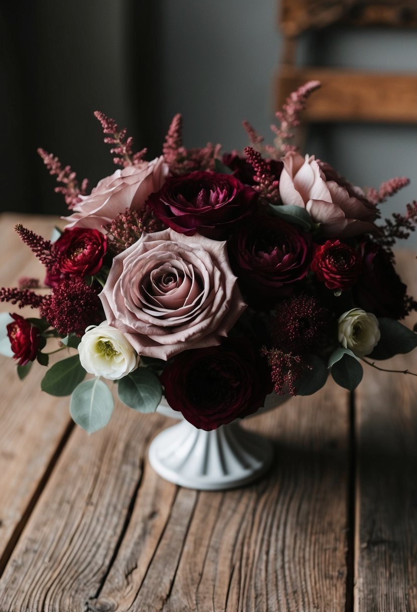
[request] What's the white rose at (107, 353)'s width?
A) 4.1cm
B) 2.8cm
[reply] A
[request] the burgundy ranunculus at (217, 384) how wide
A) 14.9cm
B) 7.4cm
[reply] B
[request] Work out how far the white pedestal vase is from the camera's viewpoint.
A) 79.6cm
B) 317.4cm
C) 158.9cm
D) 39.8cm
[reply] A
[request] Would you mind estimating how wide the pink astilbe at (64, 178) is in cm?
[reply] 2.0cm
